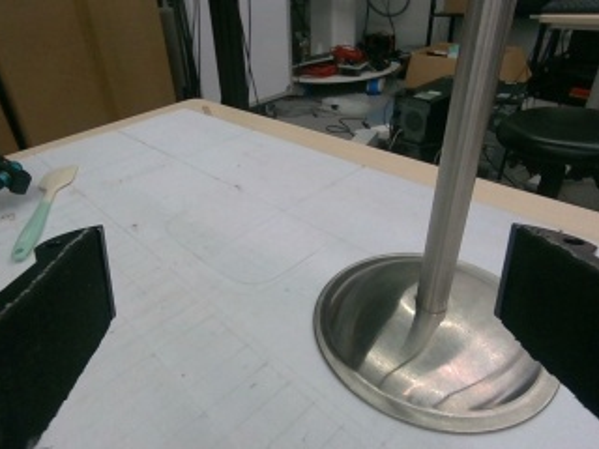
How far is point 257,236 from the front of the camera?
365 millimetres

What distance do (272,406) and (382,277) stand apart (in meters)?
0.13

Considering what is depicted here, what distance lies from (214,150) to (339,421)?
16.04 inches

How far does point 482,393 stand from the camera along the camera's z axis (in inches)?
8.92

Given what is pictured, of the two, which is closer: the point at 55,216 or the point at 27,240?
the point at 27,240

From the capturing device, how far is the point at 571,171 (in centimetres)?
110.0

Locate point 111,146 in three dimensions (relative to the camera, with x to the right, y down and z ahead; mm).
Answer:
(-279, -115, 578)

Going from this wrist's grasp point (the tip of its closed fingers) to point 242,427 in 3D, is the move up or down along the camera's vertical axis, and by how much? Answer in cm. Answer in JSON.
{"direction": "down", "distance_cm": 10.1}

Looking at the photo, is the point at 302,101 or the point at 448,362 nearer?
the point at 448,362

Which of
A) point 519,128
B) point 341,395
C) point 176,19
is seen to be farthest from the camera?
point 176,19

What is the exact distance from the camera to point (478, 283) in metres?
0.29

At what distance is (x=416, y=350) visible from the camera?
9.85 inches

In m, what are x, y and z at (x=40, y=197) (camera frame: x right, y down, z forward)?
(-0.305, -0.032, 0.450)

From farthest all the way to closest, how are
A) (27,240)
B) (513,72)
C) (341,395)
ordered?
(513,72)
(27,240)
(341,395)

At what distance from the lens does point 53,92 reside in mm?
1525

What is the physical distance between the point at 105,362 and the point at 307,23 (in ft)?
11.47

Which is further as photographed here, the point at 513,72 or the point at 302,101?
the point at 302,101

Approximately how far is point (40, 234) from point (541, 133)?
1.13 metres

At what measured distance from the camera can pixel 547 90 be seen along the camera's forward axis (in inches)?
101.19

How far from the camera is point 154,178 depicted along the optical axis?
0.48m

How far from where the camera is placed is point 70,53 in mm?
1529

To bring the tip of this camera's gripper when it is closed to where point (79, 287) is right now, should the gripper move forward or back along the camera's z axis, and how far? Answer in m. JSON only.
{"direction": "back", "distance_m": 0.040}

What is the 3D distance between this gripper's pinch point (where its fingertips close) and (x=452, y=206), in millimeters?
137

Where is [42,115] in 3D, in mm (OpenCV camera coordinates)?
(-1023, -437, 1519)

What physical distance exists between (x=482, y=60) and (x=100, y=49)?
1815mm

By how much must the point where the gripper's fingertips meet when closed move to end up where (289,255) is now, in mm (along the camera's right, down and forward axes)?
(-7, 19, 226)

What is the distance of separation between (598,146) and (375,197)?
0.86 m
